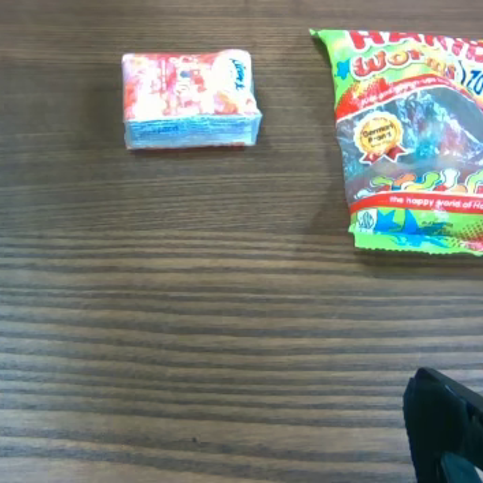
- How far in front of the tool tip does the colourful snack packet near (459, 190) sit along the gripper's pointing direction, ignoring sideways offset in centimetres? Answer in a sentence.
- Along the tool axis, the colourful snack packet near (459, 190) sits beyond the tool tip by 13 cm.
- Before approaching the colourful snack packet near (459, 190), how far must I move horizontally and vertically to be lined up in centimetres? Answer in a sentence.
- The sideways and vertical offset from the gripper's axis to the colourful snack packet near (459, 190) is 13 cm to the right and 0 cm up.
